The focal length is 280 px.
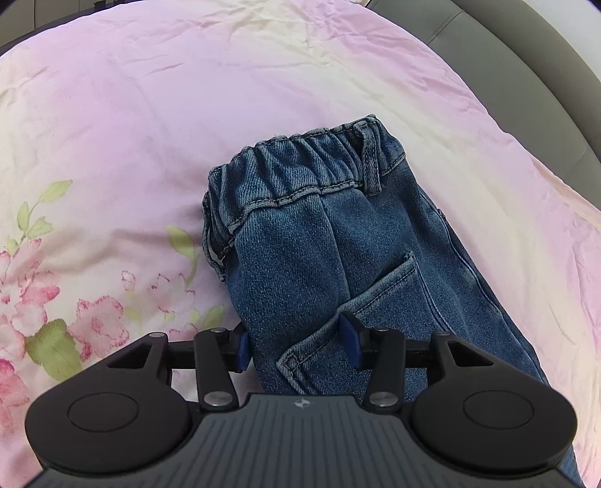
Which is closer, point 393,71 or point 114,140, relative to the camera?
point 114,140

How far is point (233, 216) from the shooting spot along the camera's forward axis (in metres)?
0.142

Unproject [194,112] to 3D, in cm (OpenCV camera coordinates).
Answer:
(-9.2, -11.8, 20.4)

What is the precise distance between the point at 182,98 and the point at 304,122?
11.7cm

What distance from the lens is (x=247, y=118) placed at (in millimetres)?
223

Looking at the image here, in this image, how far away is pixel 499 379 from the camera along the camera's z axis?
5.7cm

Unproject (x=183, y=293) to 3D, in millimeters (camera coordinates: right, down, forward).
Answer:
(-68, 24, 148)

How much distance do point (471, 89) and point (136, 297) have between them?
0.960m

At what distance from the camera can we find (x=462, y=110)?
1.402 feet

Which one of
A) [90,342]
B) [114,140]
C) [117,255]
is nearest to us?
[90,342]

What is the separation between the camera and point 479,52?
587 millimetres

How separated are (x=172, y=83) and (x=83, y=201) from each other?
14.5 cm

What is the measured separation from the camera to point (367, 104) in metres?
0.312

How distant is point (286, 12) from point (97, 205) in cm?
45.6

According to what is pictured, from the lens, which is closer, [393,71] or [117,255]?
[117,255]

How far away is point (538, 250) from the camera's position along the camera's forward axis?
1.145 ft

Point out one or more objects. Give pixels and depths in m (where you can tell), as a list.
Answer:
- back pocket (360, 311)
- pink floral bedspread (150, 112): 0.187 m
- elastic waistband (300, 165)

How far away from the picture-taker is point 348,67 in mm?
348
